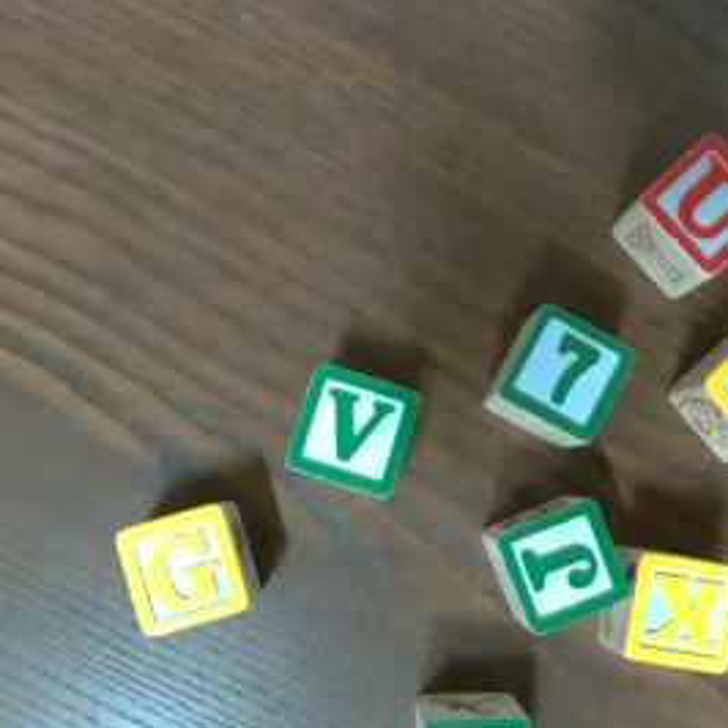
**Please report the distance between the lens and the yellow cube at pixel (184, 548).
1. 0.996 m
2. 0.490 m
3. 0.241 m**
3

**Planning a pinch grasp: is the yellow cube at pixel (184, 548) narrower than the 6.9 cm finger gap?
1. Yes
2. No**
1

